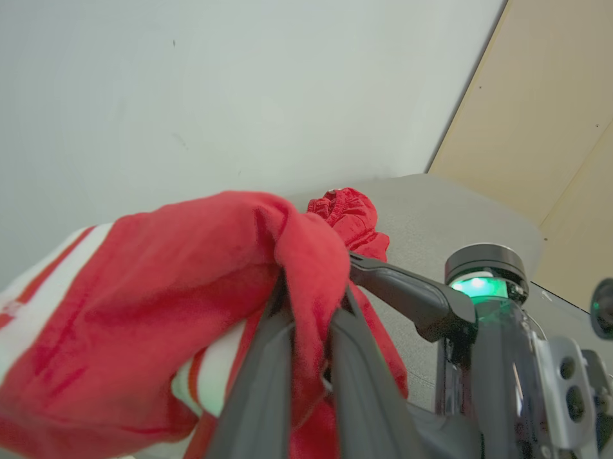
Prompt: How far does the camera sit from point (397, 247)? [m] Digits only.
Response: 0.653

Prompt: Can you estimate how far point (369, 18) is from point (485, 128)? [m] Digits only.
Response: 0.839

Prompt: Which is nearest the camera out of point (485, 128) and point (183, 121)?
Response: point (183, 121)

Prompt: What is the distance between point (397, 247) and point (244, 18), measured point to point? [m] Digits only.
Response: 0.532

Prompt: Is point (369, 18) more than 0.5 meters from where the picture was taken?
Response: Yes.

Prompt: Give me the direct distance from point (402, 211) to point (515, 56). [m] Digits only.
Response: 0.958

